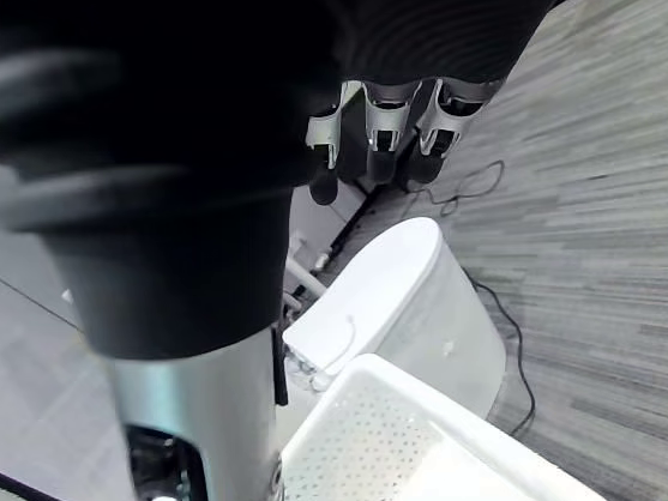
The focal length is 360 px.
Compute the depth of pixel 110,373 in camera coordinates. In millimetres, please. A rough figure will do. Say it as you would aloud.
Fifty-six millimetres

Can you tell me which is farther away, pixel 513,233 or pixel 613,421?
Pixel 513,233

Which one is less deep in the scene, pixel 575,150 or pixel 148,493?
Pixel 148,493

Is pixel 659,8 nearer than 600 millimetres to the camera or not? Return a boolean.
False

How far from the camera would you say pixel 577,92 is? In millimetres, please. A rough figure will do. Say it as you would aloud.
One thousand three hundred ninety-five millimetres

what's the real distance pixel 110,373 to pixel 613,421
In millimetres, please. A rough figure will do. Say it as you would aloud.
Eight hundred three millimetres

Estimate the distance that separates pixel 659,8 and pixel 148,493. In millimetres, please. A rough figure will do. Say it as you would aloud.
Two thousand twenty-five millimetres

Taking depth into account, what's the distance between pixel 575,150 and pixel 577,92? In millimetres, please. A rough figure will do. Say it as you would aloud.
Three hundred eighty-seven millimetres

